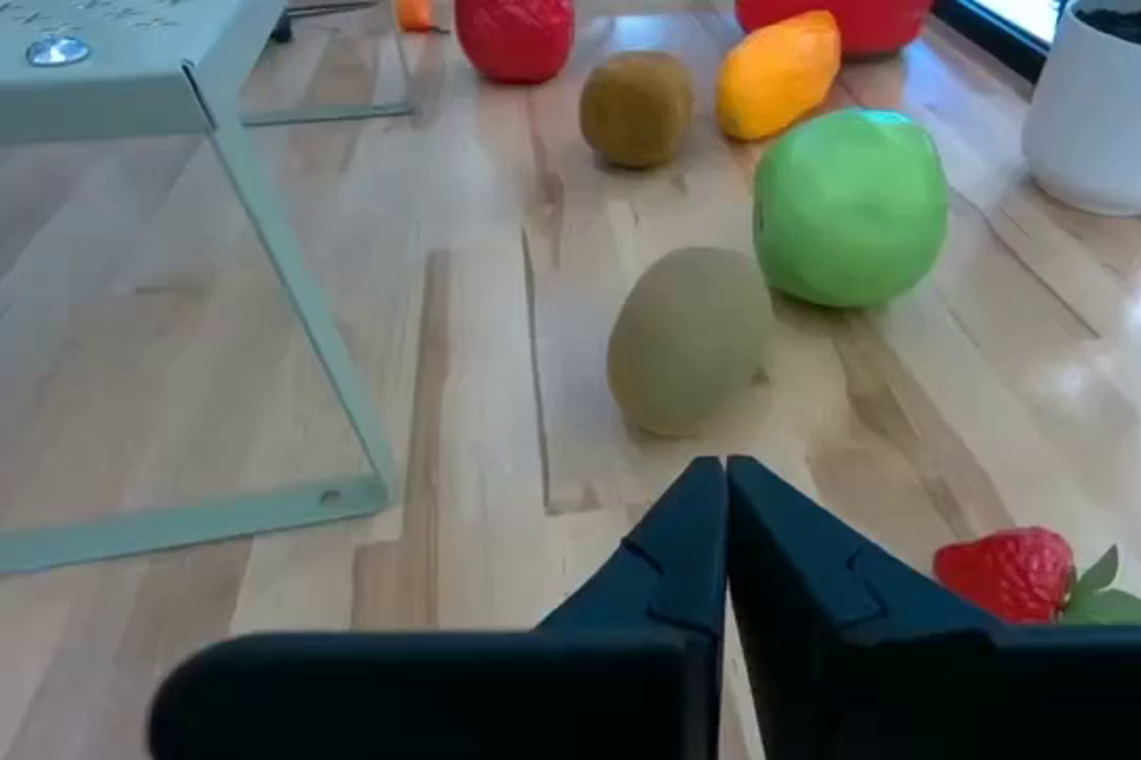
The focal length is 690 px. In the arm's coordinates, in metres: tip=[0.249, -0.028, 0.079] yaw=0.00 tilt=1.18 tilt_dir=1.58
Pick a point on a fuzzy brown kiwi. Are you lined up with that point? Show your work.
Fuzzy brown kiwi: pixel (698, 317)
Going straight down, the gripper lands at: (718, 720)
Offset right in the picture ~ -0.003 m
Offset up in the picture ~ 0.104 m
Picture right, in the arm's axes = (cos(yaw), sin(yaw)) = (cos(0.00), sin(0.00)) = (1.000, 0.000)
Picture up, in the arm's axes = (-sin(yaw), cos(yaw)) = (0.000, 1.000)
Move = offset right * picture right + offset up * picture up = -0.003 * (1.000, 0.000) + 0.104 * (0.000, 1.000) = (-0.003, 0.104) m
Goal = tip + move = (0.249, -0.028) + (-0.003, 0.104) = (0.246, 0.076) m
Distance to move = sqrt((-0.003)**2 + 0.104**2) = 0.104 m
Lined up (within 0.02 m)? 0.104 >= 0.02, so no
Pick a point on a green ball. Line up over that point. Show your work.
Green ball: pixel (852, 186)
Going straight down, the gripper lands at: (718, 720)
Offset right in the picture ~ 0.052 m
Offset up in the picture ~ 0.156 m
Picture right, in the arm's axes = (cos(yaw), sin(yaw)) = (cos(0.00), sin(0.00)) = (1.000, 0.000)
Picture up, in the arm's axes = (-sin(yaw), cos(yaw)) = (0.000, 1.000)
Move = offset right * picture right + offset up * picture up = 0.052 * (1.000, 0.000) + 0.156 * (0.000, 1.000) = (0.052, 0.156) m
Goal = tip + move = (0.249, -0.028) + (0.052, 0.156) = (0.301, 0.128) m
Distance to move = sqrt(0.052**2 + 0.156**2) = 0.164 m
Lined up before moving (within 0.02 m)? 0.164 >= 0.02, so no
